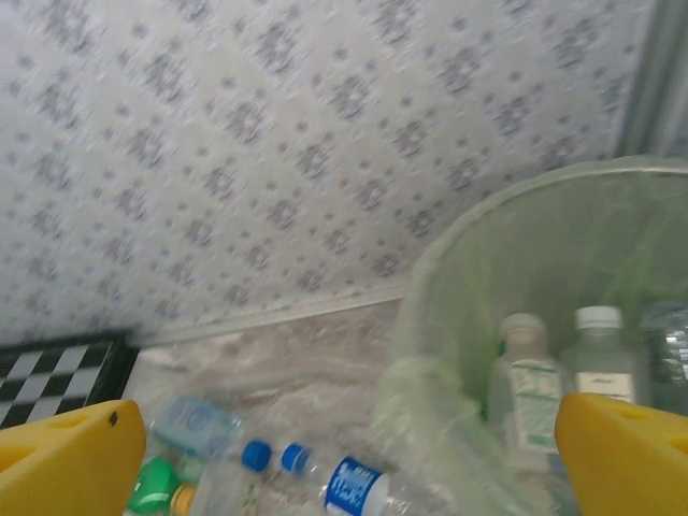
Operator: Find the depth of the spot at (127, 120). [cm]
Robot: 44.0 cm.
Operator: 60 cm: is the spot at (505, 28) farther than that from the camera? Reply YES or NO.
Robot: NO.
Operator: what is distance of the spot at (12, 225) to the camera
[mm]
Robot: 521 mm.
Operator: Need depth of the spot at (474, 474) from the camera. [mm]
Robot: 185 mm.
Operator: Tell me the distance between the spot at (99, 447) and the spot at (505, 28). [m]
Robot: 0.461 m.
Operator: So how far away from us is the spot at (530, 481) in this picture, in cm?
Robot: 24.7 cm.
